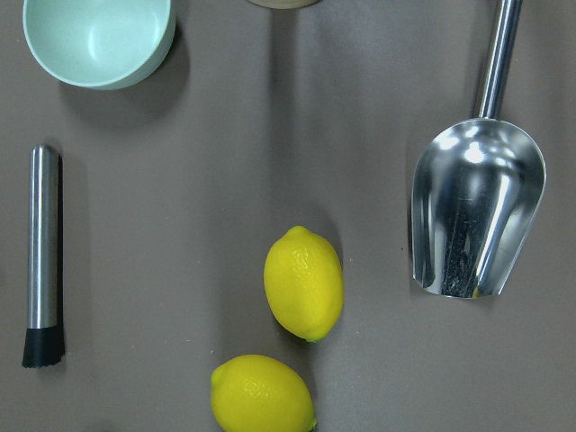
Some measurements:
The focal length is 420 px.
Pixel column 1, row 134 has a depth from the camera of 42.1 cm.
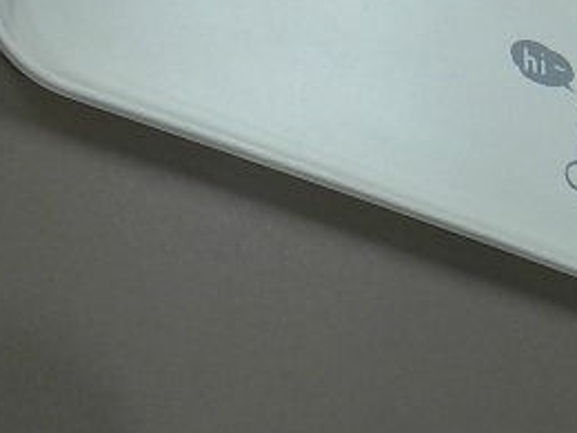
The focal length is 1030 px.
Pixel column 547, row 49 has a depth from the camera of 39.2 cm.
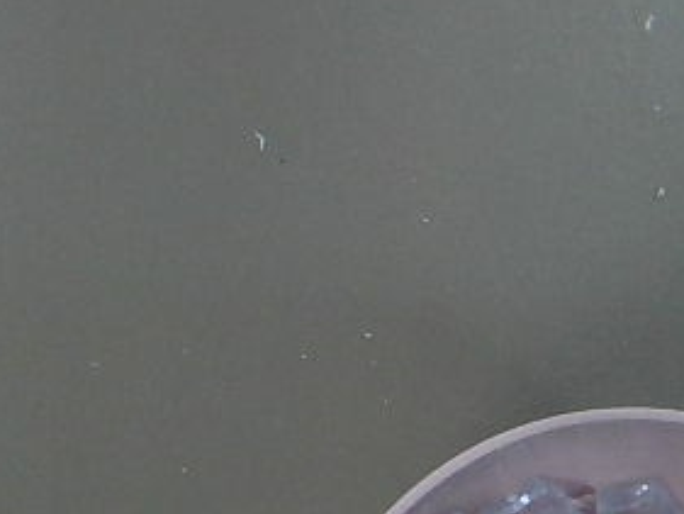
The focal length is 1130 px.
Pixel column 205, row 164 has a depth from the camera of 42.3 cm.
